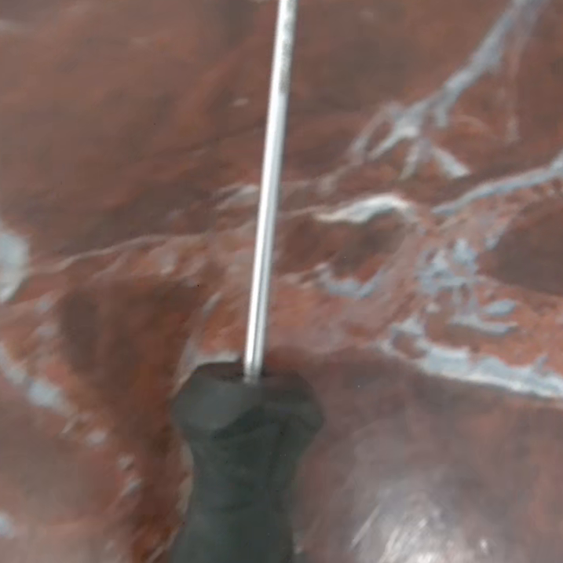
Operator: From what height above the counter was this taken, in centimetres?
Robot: 9.4 cm.
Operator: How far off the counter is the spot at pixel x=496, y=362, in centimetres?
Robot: 0.0 cm.
